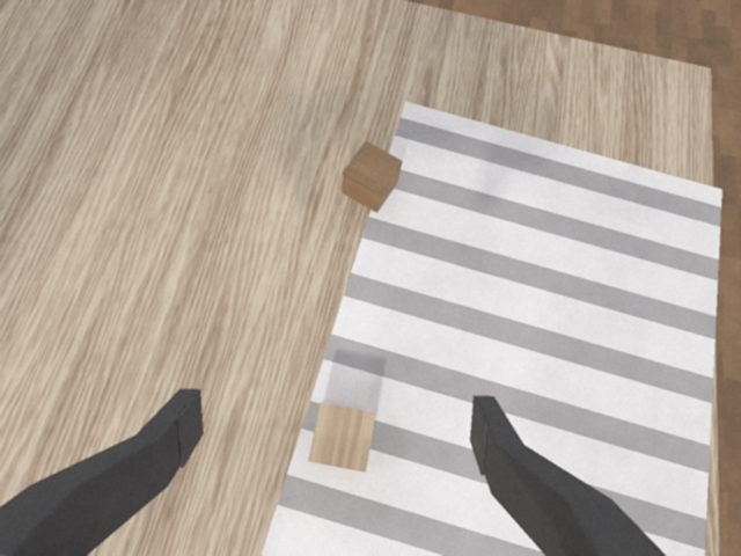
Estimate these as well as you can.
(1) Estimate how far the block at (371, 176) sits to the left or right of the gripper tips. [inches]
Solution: The left-right offset of the block at (371, 176) with respect to the end effector is 0.4 in to the right.
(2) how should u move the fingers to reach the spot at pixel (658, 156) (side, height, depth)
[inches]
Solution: The hand-frame displacement from the fingertips to the spot at pixel (658, 156) is 8.0 in to the right, 3.0 in up and 8.1 in forward.
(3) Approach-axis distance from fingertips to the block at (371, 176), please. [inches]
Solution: Looking down the gripper's axis, the fingertips are behind the block at (371, 176) by 5.9 in.
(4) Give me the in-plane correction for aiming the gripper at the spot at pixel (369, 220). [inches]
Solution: Aligning the claw with the spot at pixel (369, 220) in the end effector's frame takes 0.4 in to the right and 1.5 in up.
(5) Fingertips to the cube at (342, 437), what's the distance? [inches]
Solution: Straight-line range from the fingertips to the cube at (342, 437): 3.3 in.
